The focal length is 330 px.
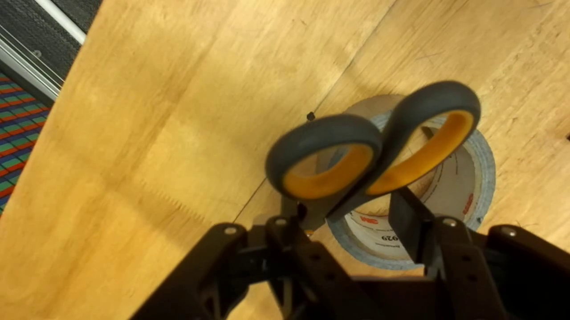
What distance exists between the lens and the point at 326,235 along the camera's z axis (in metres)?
0.24

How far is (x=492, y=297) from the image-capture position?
0.07 metres

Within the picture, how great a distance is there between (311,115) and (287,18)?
0.06m

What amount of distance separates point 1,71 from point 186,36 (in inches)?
46.76

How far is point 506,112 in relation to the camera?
21.4cm

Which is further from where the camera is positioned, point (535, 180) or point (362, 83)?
point (535, 180)

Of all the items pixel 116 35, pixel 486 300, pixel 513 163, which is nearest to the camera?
pixel 486 300

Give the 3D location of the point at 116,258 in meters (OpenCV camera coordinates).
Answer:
(-0.133, 0.076, 0.256)

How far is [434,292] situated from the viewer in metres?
0.09

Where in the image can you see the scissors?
(378,175)

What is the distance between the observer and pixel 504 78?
0.21m

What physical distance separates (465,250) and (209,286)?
74mm

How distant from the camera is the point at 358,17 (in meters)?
0.20

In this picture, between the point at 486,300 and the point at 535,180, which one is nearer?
the point at 486,300

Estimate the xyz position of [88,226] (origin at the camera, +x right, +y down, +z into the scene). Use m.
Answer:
(-0.149, 0.049, 0.246)

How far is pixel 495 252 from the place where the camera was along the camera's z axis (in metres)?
0.11

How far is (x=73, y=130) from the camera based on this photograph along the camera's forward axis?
0.729ft

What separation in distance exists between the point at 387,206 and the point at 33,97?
1126 mm
